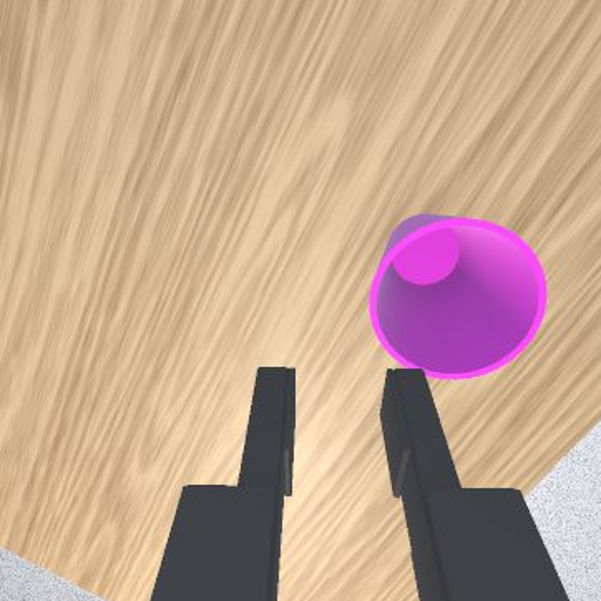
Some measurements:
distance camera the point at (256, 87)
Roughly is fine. Approx. 25 cm.
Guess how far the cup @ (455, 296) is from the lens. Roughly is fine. Approx. 23 cm.
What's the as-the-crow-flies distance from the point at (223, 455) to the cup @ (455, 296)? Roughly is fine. Approx. 24 cm.
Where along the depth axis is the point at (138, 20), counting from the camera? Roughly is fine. Approx. 25 cm.
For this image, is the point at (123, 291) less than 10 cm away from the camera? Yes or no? No.
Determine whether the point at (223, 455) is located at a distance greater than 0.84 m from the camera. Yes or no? No.
